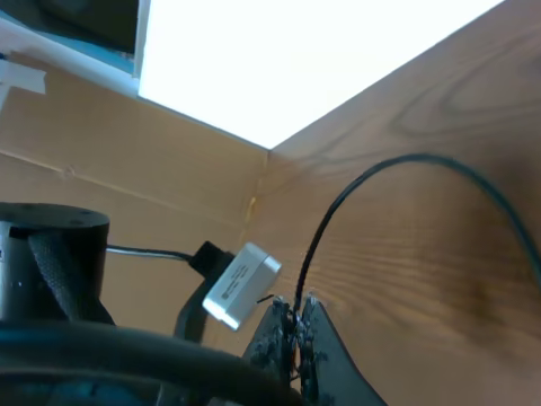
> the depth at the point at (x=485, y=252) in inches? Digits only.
11.7
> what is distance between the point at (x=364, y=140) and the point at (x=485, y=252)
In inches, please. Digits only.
11.1
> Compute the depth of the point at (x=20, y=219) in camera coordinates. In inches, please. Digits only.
6.6
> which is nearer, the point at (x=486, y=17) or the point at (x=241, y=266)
point at (x=241, y=266)
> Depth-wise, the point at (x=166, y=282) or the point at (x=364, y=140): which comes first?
point at (x=364, y=140)
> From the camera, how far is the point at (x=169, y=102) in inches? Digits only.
35.1
